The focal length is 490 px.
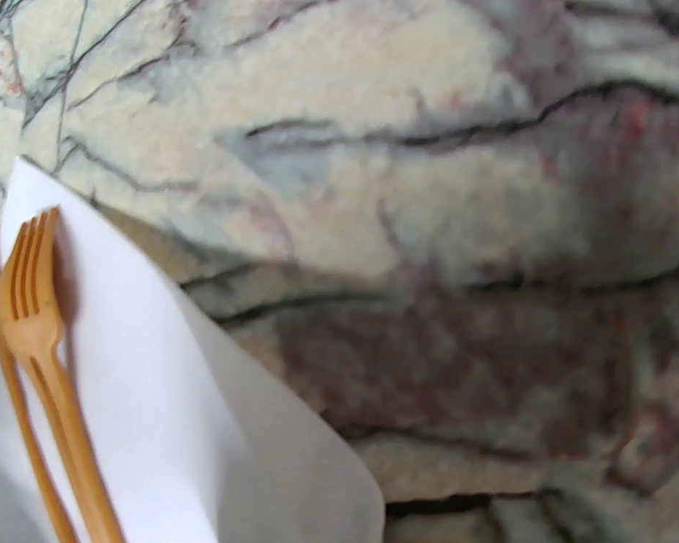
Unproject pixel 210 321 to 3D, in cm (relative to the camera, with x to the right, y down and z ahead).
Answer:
(-3.0, 1.1, 11.0)

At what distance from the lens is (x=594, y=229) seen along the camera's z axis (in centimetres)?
7.5

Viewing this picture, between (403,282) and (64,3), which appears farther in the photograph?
(64,3)

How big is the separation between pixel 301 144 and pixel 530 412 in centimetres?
7.0

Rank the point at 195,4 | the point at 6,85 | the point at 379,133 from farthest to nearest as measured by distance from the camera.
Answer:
the point at 6,85
the point at 195,4
the point at 379,133

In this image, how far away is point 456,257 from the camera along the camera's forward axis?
3.40 inches

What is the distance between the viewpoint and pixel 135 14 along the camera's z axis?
125 mm

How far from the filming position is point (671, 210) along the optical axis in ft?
0.224

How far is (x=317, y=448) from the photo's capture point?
9.7 centimetres

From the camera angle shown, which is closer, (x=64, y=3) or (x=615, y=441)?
(x=615, y=441)

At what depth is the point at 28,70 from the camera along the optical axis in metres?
0.156

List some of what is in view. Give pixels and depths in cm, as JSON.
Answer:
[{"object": "paper napkin", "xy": [182, 435], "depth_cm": 11.3}]

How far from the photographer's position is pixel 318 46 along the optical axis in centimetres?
9.8

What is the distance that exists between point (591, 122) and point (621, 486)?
0.066 m

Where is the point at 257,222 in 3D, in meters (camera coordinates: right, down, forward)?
(-0.018, -0.011, 0.105)

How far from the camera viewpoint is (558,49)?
0.249ft

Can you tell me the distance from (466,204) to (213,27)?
0.079m
